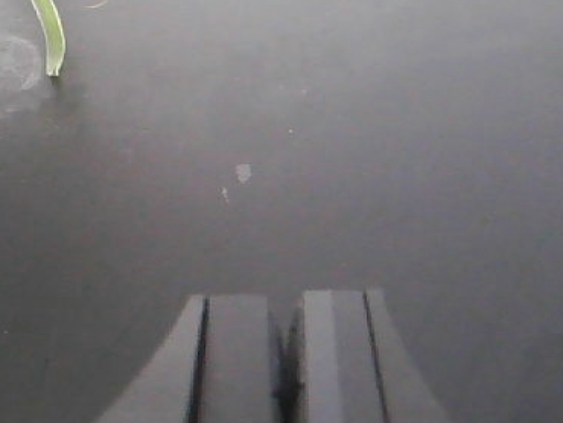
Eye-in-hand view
Check which of the point at 477,270 and the bench seen at 499,127 is farther from the camera.
The bench seen at 499,127.
Which of the point at 221,35 or the point at 417,382 is the shorter distance from the camera?
The point at 417,382 is nearer the lens.
Please tell me the depth of the point at 274,402 as seen from the camera. Measure in cm.
9.7 cm or so.
Please give distance of the bench seen at 499,127 from the point at 274,402. Measure in cm.
It's about 29.7 cm.
